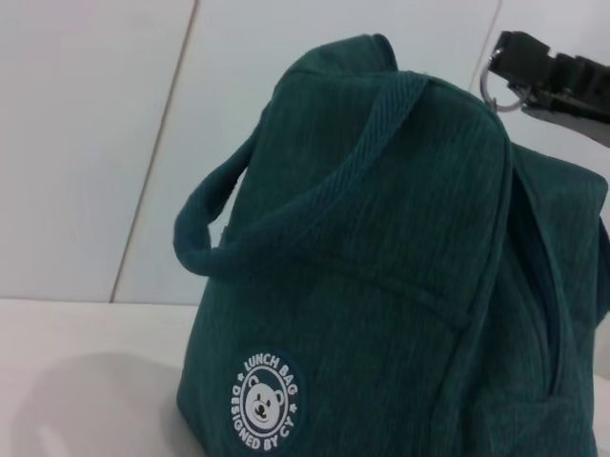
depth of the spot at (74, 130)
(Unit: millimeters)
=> About 404 millimeters from the camera.
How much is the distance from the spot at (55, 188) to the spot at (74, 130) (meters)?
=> Close to 0.043 meters.
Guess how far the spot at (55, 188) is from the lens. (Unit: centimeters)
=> Roughly 40.9 centimeters from the viewpoint.
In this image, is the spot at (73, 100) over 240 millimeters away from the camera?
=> Yes
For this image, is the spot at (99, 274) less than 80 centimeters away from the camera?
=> Yes
